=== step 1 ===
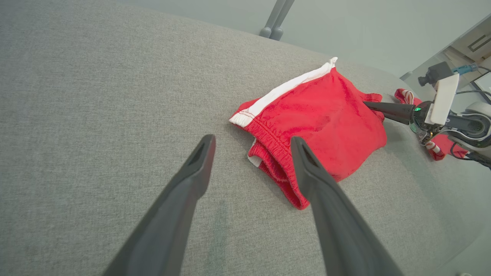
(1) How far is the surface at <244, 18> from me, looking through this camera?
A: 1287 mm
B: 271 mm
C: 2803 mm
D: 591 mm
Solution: D
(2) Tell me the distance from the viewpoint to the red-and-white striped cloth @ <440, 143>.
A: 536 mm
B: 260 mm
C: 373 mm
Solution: C
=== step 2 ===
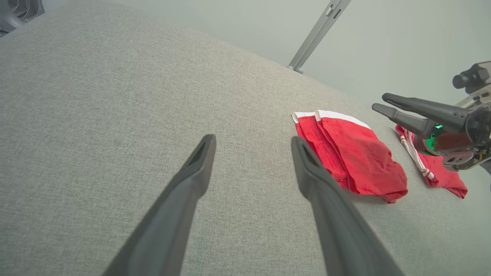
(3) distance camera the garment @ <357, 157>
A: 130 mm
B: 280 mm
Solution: B
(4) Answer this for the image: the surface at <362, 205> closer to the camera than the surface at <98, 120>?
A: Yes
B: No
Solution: B
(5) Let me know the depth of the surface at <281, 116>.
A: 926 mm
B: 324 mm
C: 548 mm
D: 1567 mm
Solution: B
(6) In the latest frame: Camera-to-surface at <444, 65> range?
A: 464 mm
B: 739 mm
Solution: B
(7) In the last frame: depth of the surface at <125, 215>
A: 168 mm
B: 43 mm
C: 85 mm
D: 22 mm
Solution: A
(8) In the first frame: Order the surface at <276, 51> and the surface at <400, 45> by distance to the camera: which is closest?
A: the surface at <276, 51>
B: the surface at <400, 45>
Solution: A
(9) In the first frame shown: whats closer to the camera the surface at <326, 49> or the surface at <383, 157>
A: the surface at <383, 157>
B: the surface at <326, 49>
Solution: A
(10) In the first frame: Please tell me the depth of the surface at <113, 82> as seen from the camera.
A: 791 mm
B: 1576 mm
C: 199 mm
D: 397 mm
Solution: C
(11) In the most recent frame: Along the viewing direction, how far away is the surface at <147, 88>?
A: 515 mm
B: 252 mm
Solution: B
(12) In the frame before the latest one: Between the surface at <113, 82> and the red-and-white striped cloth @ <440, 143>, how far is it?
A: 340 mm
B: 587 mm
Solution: B
